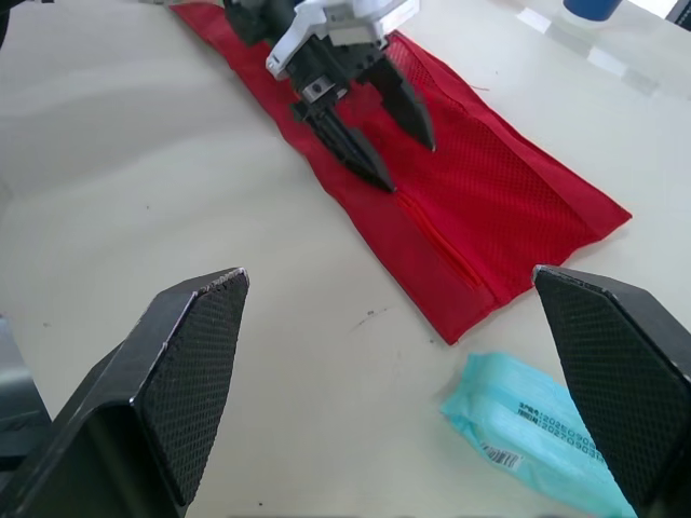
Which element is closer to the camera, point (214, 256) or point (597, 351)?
point (597, 351)

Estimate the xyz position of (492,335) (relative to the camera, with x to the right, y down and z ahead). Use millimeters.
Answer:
(85, 44, 237)

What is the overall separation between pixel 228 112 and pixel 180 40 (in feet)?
0.36

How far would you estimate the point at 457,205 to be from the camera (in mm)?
286

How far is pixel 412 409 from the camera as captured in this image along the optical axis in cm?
21.0

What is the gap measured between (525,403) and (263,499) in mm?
125

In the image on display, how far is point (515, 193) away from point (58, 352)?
0.29 m

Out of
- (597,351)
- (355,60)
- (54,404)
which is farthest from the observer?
(355,60)

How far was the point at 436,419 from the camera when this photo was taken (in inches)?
8.19

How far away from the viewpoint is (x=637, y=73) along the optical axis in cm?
45.8

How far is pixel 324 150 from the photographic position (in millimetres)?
305

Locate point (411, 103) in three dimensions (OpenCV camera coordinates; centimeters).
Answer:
(5.1, -11.4, 30.8)

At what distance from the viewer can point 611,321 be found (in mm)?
71

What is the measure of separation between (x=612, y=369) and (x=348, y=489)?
0.15 m

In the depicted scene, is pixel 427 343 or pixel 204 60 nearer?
pixel 427 343

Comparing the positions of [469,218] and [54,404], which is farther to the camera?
[469,218]

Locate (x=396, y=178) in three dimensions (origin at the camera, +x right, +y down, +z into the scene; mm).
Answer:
(38, -56, 299)

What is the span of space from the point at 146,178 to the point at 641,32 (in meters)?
0.61

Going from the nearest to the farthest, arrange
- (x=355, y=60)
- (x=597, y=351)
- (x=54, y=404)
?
1. (x=597, y=351)
2. (x=54, y=404)
3. (x=355, y=60)

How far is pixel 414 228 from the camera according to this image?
0.880 ft

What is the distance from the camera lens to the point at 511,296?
0.25m

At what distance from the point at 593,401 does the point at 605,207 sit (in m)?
0.28

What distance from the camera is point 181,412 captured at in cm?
6.6
